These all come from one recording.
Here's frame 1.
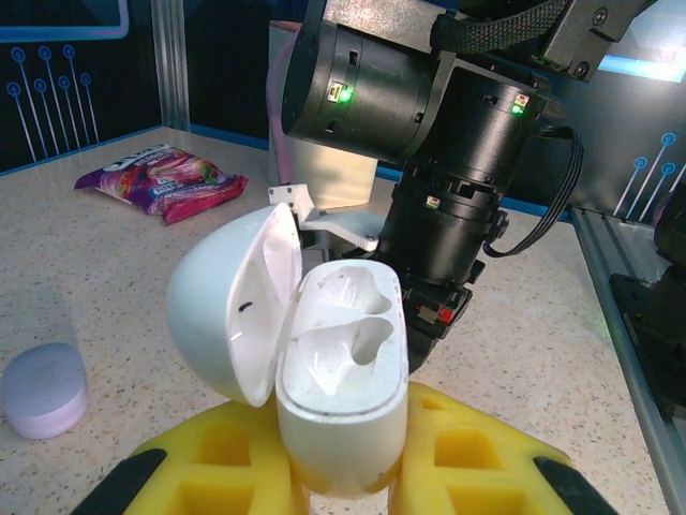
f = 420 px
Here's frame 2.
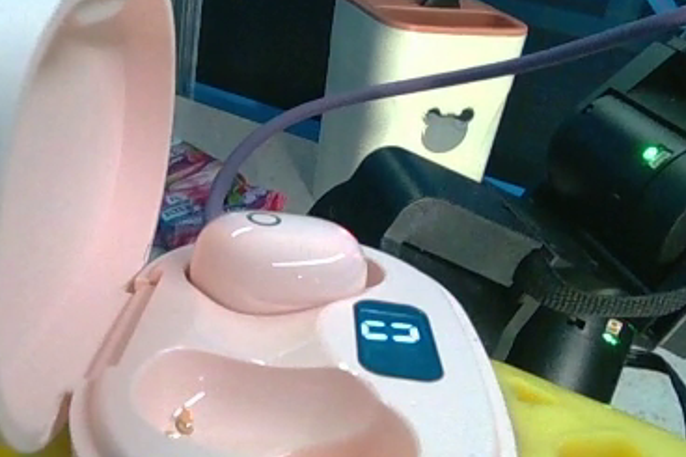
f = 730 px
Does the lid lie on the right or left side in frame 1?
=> left
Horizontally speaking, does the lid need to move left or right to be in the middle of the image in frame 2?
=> right
